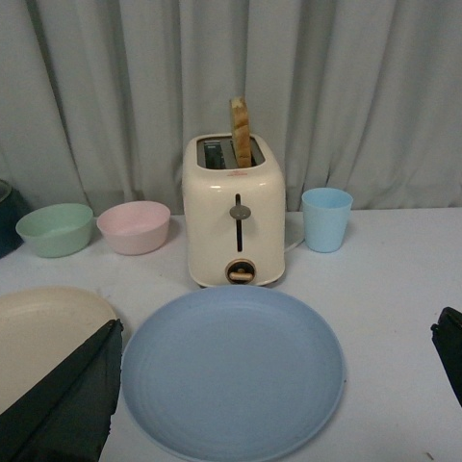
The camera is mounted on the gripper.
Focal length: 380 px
**how far is the cream toaster away from the gripper tips**
Approximately 35.6 centimetres.

**how far is the blue plate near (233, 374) away from the gripper tips**
Approximately 32.4 centimetres.

